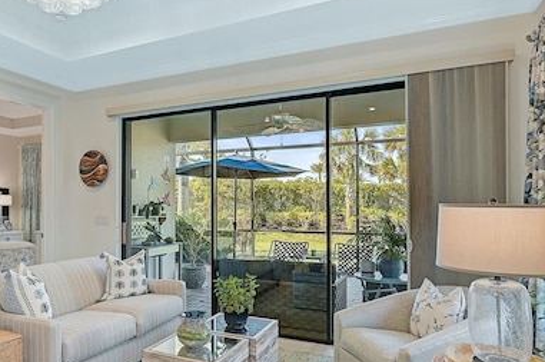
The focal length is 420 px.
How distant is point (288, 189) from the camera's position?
4522mm

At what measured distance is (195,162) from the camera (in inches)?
195

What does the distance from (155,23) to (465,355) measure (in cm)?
359

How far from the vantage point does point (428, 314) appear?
9.87 feet

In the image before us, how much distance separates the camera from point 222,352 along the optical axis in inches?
94.3

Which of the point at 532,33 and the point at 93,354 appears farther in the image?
the point at 532,33

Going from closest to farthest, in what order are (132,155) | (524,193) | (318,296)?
1. (524,193)
2. (318,296)
3. (132,155)

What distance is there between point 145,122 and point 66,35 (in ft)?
4.49

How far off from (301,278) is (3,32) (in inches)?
150

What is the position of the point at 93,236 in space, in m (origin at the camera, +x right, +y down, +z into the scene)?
(-2.28, 0.71, 5.07)

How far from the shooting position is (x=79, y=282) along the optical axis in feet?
10.8

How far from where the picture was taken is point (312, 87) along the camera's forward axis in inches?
167

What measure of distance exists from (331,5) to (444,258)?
89.8 inches

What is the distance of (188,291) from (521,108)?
371 centimetres

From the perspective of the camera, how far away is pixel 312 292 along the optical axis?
4.36 m

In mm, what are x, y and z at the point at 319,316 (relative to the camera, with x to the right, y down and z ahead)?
(443, 1363, 4293)

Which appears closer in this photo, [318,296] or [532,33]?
[532,33]

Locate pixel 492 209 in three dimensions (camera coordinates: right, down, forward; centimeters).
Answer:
(90, 13, 195)

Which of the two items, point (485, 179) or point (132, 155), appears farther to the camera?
point (132, 155)

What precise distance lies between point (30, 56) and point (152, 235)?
2.45 metres

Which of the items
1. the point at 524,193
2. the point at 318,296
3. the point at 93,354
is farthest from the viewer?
the point at 318,296

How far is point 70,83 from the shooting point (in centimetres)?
514

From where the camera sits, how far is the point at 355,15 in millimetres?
3699
